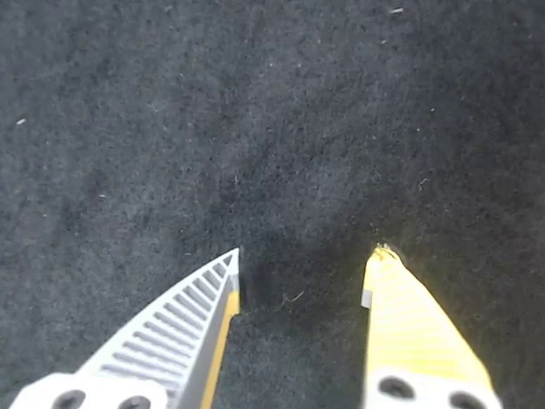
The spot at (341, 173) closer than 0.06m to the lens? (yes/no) no
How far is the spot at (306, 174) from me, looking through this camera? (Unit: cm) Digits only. 13.0
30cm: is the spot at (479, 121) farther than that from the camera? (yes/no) no
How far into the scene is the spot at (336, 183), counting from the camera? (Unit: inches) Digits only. 5.1
